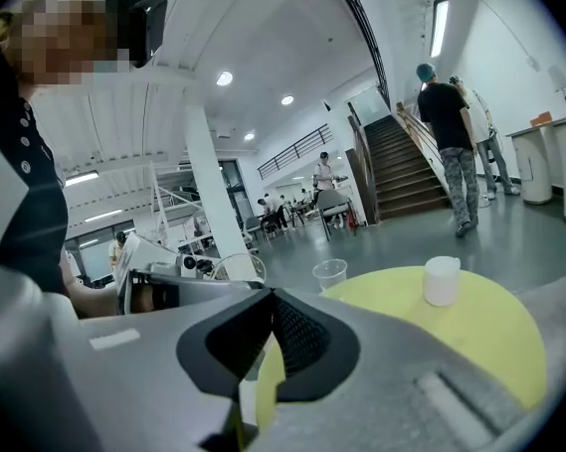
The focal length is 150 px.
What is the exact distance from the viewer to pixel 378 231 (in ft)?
6.252

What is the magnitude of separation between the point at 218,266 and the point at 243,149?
732.5cm

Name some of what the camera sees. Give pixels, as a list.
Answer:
- person (452, 113)

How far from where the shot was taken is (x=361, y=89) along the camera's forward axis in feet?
15.053

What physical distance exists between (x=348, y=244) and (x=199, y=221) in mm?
6239

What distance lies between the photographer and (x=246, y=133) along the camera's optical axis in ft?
22.044

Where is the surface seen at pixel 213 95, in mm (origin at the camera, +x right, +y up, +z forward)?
(-2434, 4612, 3903)

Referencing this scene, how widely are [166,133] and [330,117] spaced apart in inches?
114.52

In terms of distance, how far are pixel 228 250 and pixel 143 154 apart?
8.410 feet

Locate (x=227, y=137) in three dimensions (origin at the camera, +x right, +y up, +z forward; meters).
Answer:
(-2.645, 4.229, 6.205)

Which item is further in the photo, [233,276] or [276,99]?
[276,99]

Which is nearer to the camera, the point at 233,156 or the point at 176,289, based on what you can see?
the point at 176,289

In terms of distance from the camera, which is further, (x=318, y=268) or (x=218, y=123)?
(x=218, y=123)

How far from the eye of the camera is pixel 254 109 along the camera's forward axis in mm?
5408

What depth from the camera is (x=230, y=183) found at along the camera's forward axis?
7118mm

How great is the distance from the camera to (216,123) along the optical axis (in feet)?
17.745

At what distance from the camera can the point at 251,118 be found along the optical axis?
232.79 inches

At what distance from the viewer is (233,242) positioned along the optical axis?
160.1 centimetres
